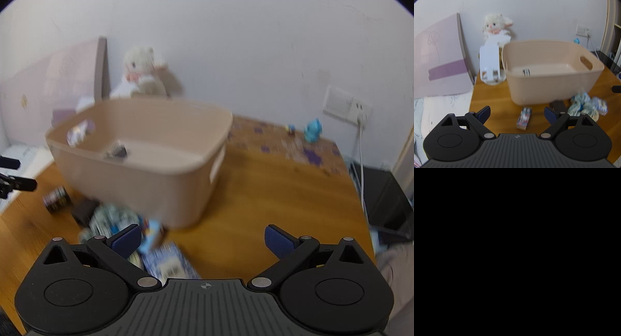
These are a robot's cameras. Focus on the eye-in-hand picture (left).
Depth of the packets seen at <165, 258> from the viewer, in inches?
8.4 in

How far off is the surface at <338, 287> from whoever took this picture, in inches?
1.8 in

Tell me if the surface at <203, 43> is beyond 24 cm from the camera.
yes

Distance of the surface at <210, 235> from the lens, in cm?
27.0 cm

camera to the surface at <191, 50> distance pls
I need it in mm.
507 mm

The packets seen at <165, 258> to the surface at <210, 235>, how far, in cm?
8.0 cm

